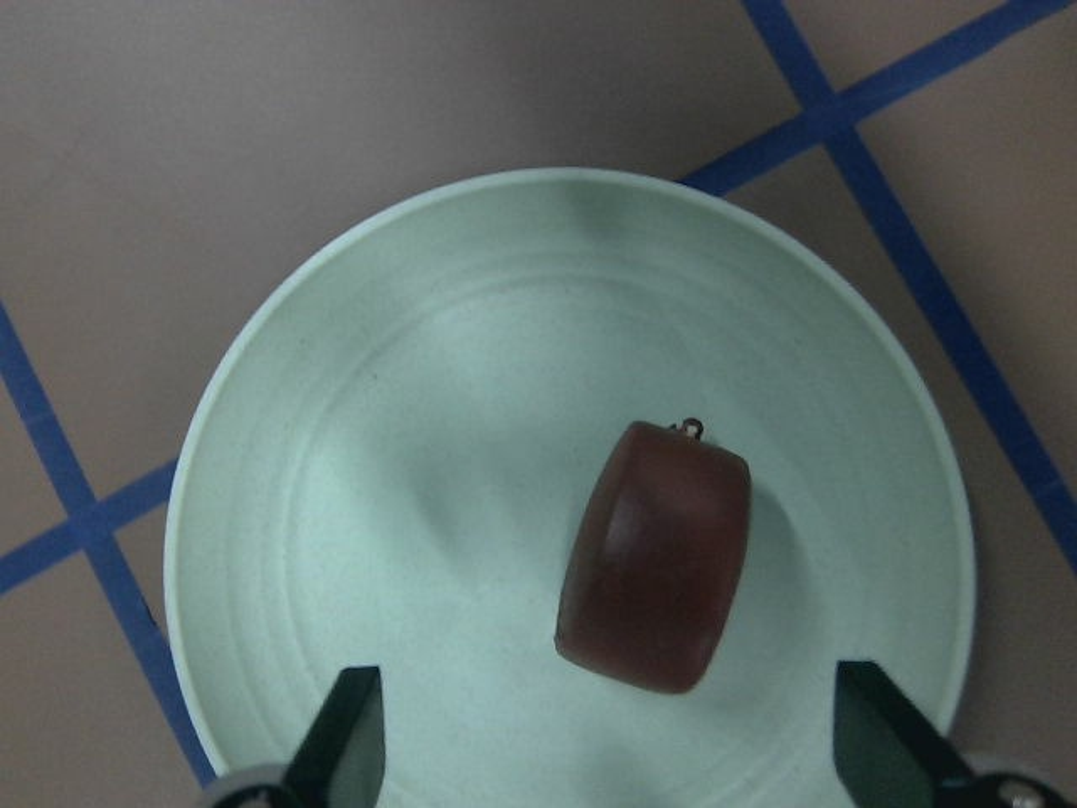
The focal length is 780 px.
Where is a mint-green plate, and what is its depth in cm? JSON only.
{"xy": [409, 421], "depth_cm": 21.7}
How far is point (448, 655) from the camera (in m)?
0.215
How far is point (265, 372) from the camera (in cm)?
20.3
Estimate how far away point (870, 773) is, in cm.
13.1
